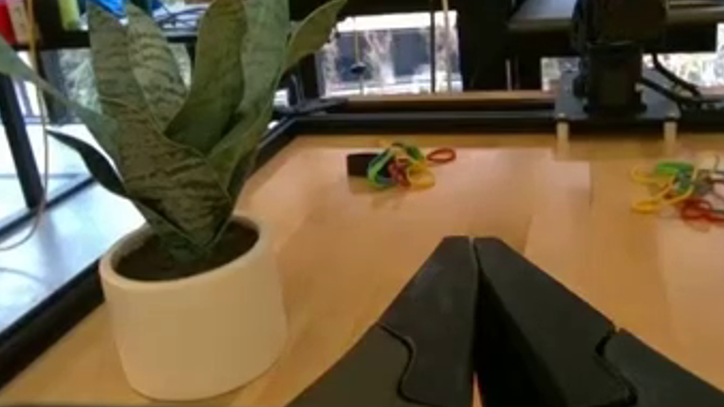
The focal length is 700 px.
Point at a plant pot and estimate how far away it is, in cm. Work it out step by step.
Position in the image: (200, 324)
Edges: (114, 327), (279, 286)
Span in the image = sqrt((279 - 114)**2 + (327 - 286)**2) = 170 px
Real span ~ 9.2 cm
Depth = focal length * real span / span in the image = 700 * 9.2 / 170 = 37.9 cm
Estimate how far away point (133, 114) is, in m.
0.374
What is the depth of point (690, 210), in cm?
54.5
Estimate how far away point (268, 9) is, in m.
0.413
